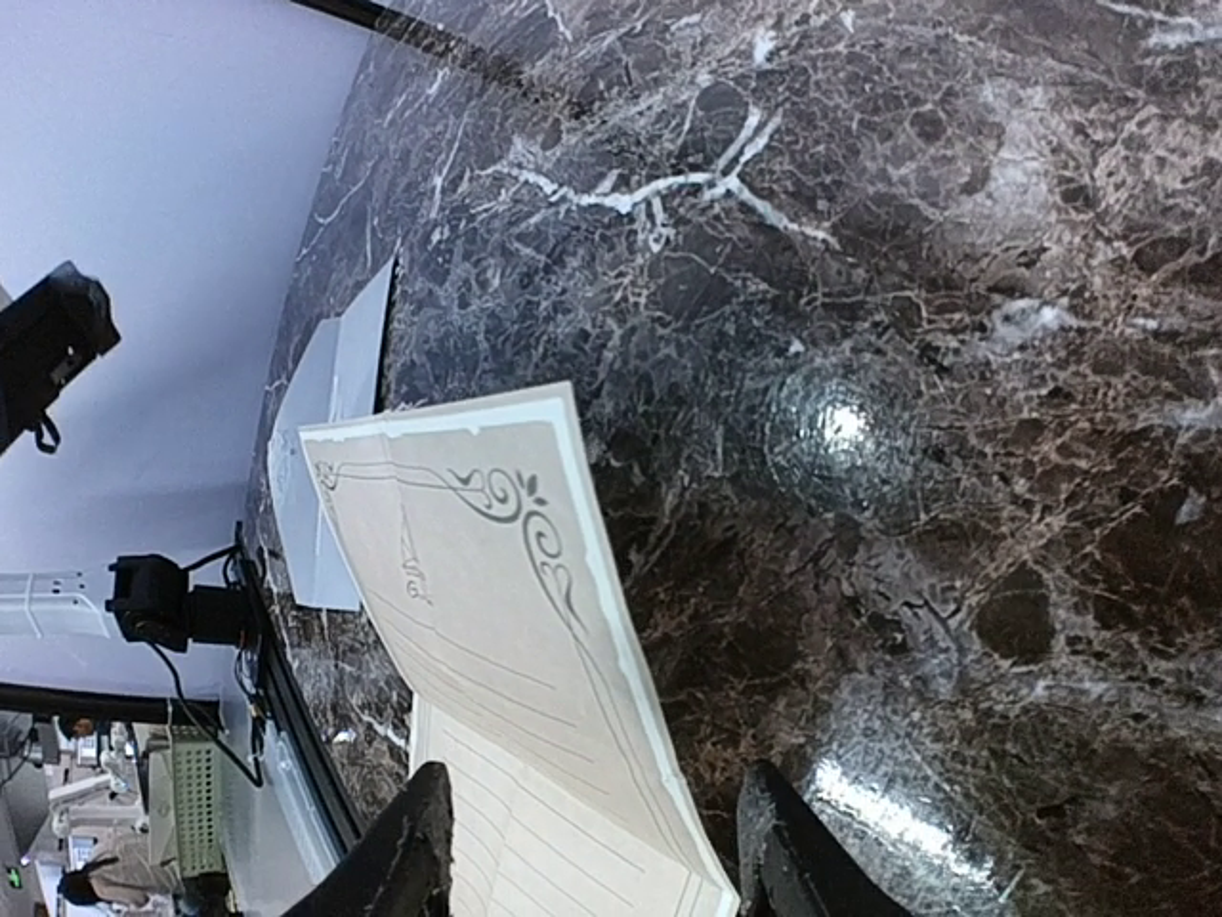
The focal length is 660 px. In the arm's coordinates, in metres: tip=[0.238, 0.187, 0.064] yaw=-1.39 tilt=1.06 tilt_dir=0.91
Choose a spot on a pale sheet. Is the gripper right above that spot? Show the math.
Pale sheet: at (464, 516)
Where the gripper would land: (801, 740)
Offset right in the image ≈ -0.045 m
Offset up in the image ≈ 0.051 m
Image right, in the arm's axes = (cos(yaw), sin(yaw)) = (cos(-1.39), sin(-1.39)) = (0.180, -0.984)
Image up, in the arm's axes = (-sin(yaw), cos(yaw)) = (0.984, 0.180)
Move = offset right × image right + offset up × image up = -0.045 × (0.180, -0.984) + 0.051 × (0.984, 0.180) = (0.042, 0.053) m
New position = tip + move = (0.238, 0.187) + (0.042, 0.053) = (0.280, 0.240) m
Distance to move = √(0.042² + 0.053²) = 0.068 m
Lined up (within 0.02 m)? 0.068 ≥ 0.02, so no
